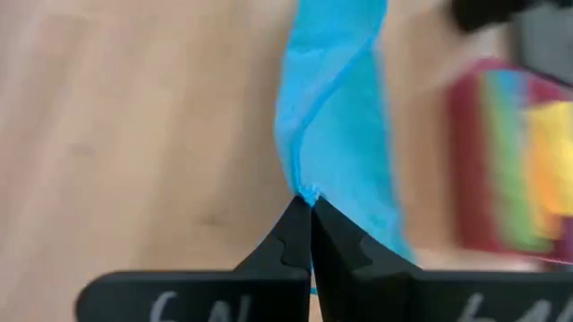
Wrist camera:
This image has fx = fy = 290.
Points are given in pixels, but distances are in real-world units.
straight-line distance point (325, 257) to point (555, 40)	73.4 cm
point (124, 219) / point (75, 207) distance	3.8 cm
point (555, 40) depth beyond point (75, 207)	31.5 cm
nearer the camera, point (124, 219) or point (417, 185)	point (124, 219)
point (525, 226) distance to camera	31.6 cm
closest to lens, point (325, 257) or point (469, 153)	point (325, 257)
